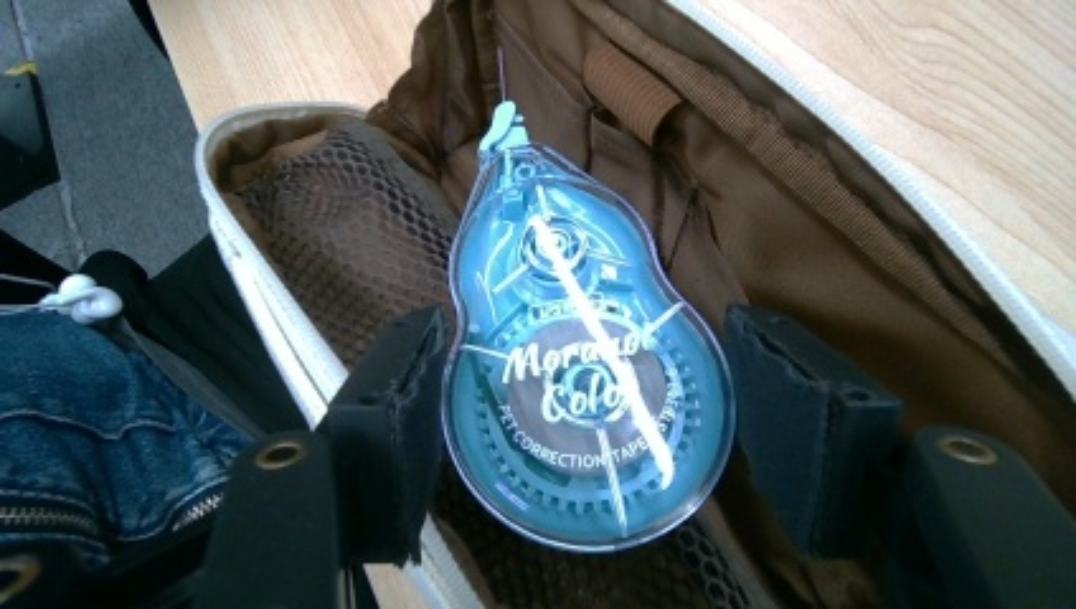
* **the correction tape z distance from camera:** 80 millimetres.
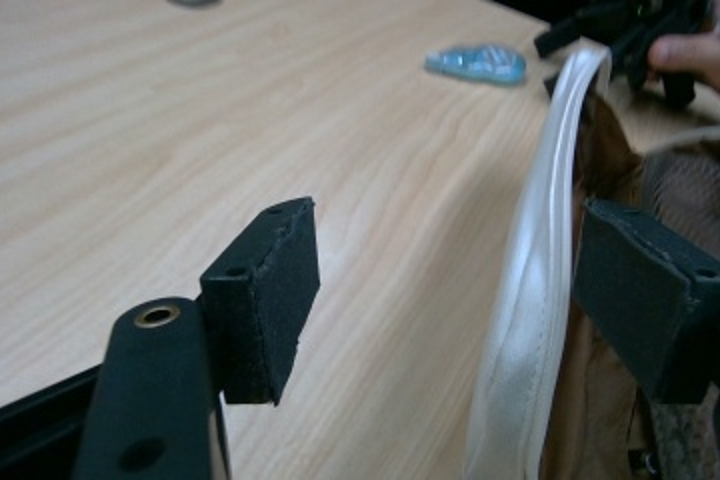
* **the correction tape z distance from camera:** 376 millimetres.
